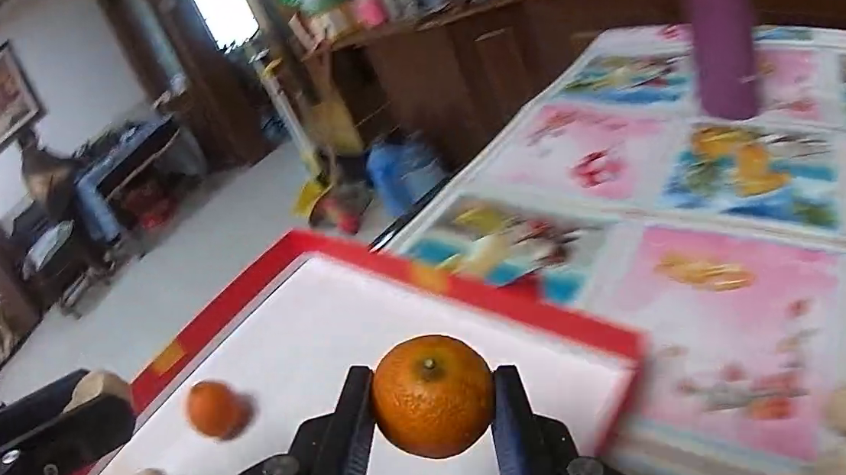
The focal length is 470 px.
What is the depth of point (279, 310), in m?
0.317
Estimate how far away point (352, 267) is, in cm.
31.5
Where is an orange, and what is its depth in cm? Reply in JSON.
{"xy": [432, 388], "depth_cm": 10.4}
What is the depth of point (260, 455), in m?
0.223
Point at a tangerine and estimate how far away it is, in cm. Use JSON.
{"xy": [215, 408], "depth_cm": 22.8}
